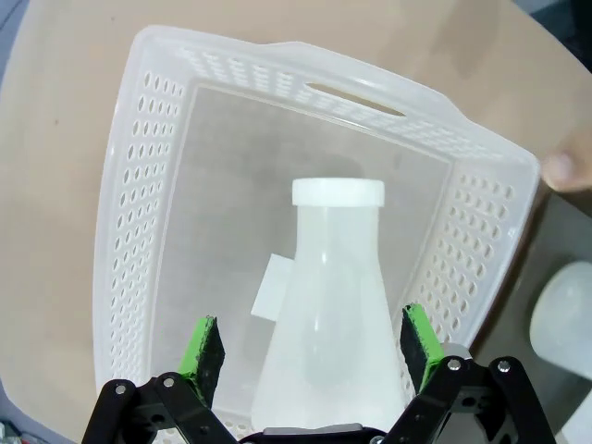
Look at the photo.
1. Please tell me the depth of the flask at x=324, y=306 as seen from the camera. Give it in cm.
17.0 centimeters
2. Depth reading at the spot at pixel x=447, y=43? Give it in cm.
19.8 centimeters
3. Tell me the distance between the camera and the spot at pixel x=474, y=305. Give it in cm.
17.2 centimeters
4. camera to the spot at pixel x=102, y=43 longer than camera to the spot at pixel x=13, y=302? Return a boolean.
False
